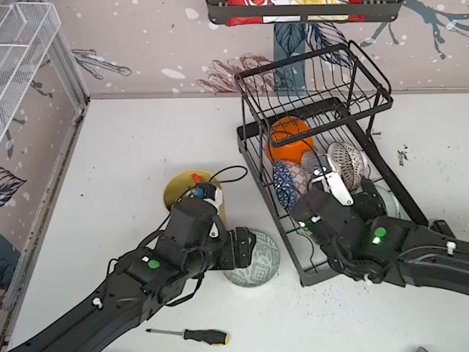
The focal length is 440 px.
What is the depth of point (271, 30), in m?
1.131
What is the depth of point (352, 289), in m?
0.889
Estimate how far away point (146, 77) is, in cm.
124.0
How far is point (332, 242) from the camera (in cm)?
60.4
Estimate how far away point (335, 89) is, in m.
0.971
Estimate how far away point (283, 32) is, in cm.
113.9
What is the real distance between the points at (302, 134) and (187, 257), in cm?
31.4
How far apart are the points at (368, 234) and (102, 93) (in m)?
0.935
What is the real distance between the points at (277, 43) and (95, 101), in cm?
53.4
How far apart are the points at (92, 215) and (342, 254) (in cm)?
63.7
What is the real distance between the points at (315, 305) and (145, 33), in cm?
75.9
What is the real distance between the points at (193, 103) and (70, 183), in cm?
38.0
